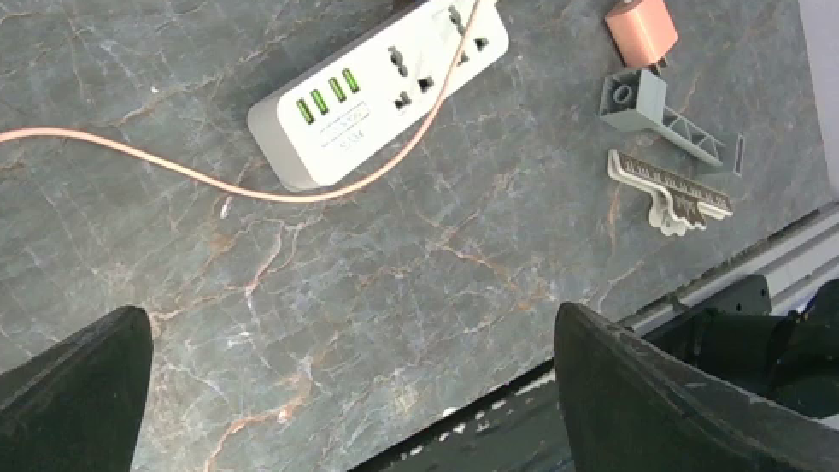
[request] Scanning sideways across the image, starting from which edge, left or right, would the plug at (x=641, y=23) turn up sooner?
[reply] Right.
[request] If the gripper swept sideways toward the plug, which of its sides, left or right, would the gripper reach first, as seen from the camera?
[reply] Left.
